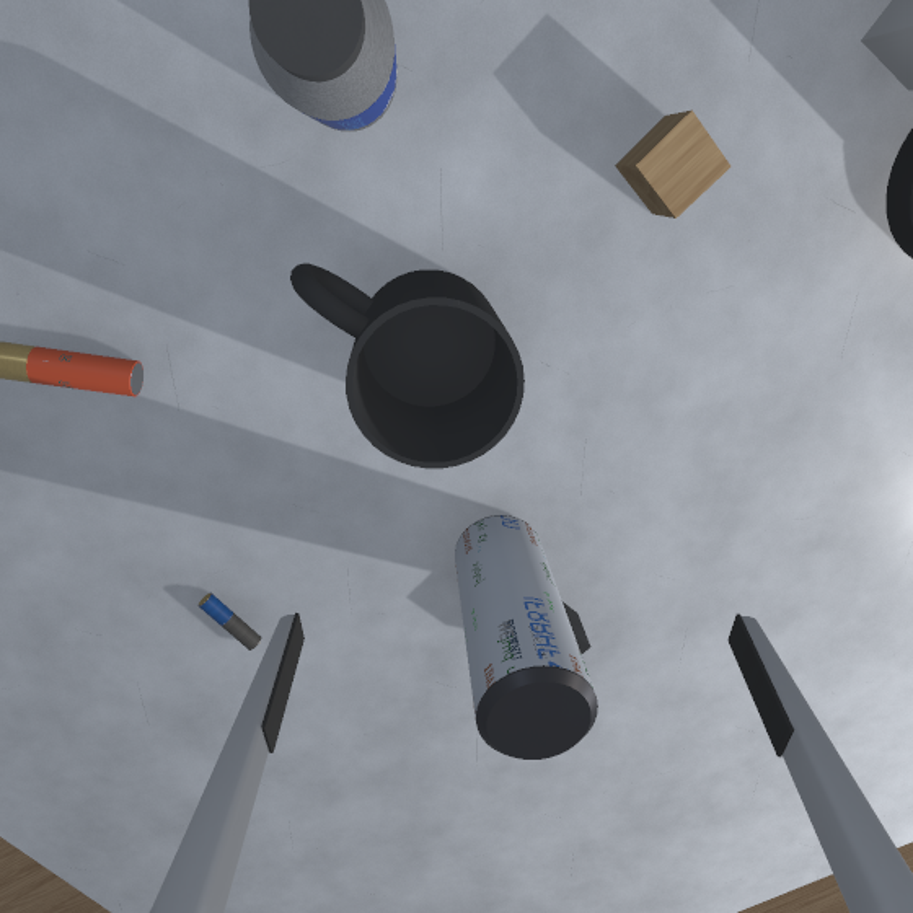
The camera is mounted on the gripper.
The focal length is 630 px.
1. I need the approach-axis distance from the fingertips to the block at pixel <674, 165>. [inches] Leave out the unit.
8.1
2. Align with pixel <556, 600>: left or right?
right
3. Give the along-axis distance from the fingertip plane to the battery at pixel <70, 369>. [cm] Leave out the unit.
17.9
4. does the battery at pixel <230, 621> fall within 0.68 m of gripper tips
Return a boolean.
true
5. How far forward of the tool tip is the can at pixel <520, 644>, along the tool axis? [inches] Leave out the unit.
3.4
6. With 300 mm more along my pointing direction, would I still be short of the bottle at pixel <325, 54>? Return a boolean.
false
